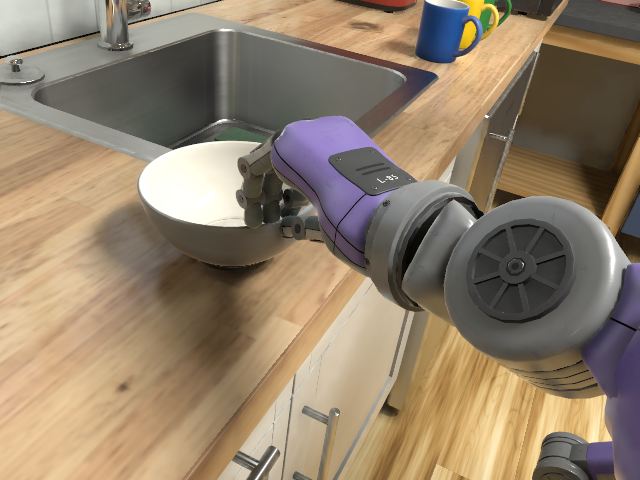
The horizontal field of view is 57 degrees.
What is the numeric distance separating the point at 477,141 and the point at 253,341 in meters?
0.771

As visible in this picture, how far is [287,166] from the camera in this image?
0.325 meters

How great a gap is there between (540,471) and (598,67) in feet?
7.010

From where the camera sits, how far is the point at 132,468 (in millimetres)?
329

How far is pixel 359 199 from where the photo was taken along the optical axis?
296mm

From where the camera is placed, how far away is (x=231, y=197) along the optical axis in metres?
0.538

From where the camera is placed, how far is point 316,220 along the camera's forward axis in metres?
0.390

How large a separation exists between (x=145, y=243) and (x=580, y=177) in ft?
7.943

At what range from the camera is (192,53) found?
1.018 m

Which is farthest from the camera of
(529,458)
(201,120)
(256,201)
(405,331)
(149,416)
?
(529,458)

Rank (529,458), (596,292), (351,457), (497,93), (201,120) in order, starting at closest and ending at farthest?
(596,292) → (497,93) → (201,120) → (351,457) → (529,458)

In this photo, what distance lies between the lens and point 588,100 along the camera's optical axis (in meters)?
2.586

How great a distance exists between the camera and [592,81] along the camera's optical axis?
8.345 feet

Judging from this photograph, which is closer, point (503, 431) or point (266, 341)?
point (266, 341)

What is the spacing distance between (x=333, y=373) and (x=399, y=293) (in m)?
0.546

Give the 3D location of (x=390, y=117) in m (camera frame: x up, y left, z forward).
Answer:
(0.167, -0.096, 0.797)

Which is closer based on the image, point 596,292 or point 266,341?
point 596,292

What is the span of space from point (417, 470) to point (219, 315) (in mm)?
1123

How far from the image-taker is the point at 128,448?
339 millimetres

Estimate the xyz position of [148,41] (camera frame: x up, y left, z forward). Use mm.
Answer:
(325, 281, 956)

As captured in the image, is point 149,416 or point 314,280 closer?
point 149,416

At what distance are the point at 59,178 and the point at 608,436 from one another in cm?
152.8

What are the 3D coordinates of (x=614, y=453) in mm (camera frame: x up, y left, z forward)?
(-66, -91, 181)
